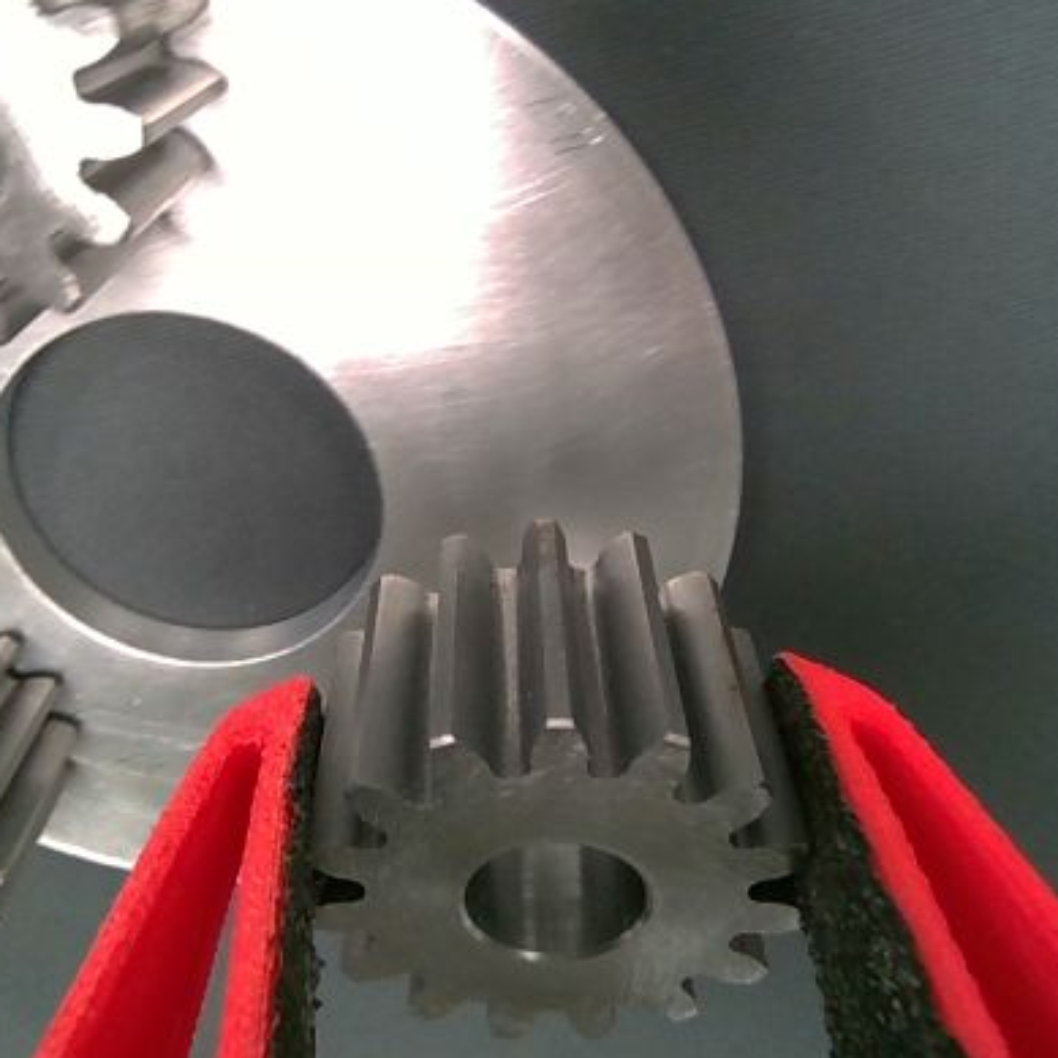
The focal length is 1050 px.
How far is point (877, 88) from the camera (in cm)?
11.0
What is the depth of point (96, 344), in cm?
12.7
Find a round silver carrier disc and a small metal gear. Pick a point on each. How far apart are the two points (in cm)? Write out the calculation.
Round silver carrier disc: pixel (420, 213), depth: about 11.3 cm
Small metal gear: pixel (558, 811), depth: about 8.0 cm
Difference across the image: about 5.4 cm
Depth difference = 11.3 - 8.0 = 3.3 cm
Total distance = sqrt(difference across the image^2 + depth difference^2) = sqrt(5.4^2 + 3.3^2) = 6.3 cm
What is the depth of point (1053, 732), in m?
0.148
